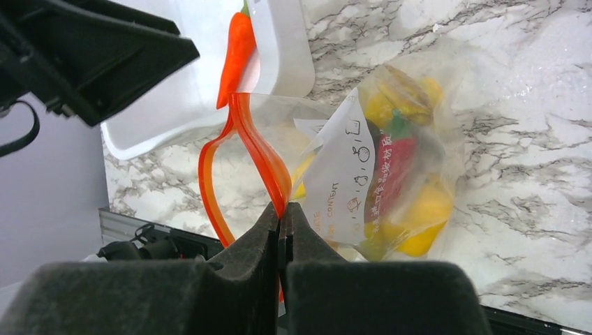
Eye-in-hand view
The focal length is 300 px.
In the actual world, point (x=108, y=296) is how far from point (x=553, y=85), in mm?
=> 374 mm.
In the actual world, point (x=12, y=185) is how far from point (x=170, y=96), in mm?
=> 418 mm.
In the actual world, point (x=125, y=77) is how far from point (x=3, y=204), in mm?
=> 643 mm.
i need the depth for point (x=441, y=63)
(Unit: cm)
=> 32.8 cm.
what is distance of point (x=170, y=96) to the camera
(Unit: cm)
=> 50.4 cm.
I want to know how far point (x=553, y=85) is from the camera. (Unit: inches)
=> 11.1 in.
